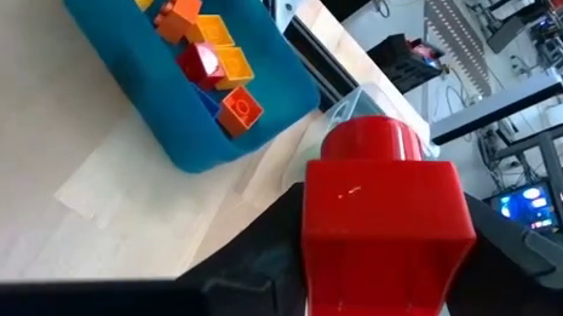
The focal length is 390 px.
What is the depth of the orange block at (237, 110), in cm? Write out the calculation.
Real size ≈ 3.1 cm
Edge pixels: (224, 98), (252, 125)
Size in pixels = √((252 - 224)² + (125 - 98)²) = 39 px
Distance from the camera = focal length × real size / size in pixels = 390 × 3.1 / 39 = 31.0 cm
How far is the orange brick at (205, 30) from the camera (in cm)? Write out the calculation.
Real size ≈ 3.6 cm
Edge pixels: (189, 30), (228, 30)
Size in pixels = 228 - 189 = 39 px
Distance from the camera = focal length × real size / size in pixels = 390 × 3.6 / 39 = 36.0 cm
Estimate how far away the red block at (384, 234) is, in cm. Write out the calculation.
Real size ≈ 3.2 cm
Edge pixels: (303, 234), (475, 234)
Size in pixels = 475 - 303 = 172 px
Distance from the camera = focal length × real size / size in pixels = 390 × 3.2 / 172 = 7.3 cm
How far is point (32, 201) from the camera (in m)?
0.22
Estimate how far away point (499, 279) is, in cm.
6.6
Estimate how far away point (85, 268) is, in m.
0.22
